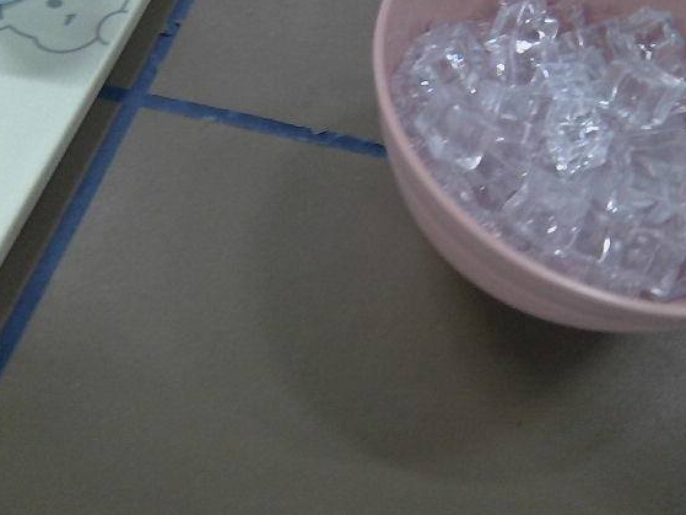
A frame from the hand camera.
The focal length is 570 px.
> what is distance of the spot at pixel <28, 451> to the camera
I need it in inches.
about 9.4 in
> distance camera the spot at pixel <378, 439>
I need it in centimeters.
about 24.4 cm
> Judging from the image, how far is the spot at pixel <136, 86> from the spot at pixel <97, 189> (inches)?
about 2.7 in
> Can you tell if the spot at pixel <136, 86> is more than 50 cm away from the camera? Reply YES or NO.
NO
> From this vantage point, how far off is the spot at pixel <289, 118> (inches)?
about 12.4 in
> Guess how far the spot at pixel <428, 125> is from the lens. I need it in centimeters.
about 22.2 cm
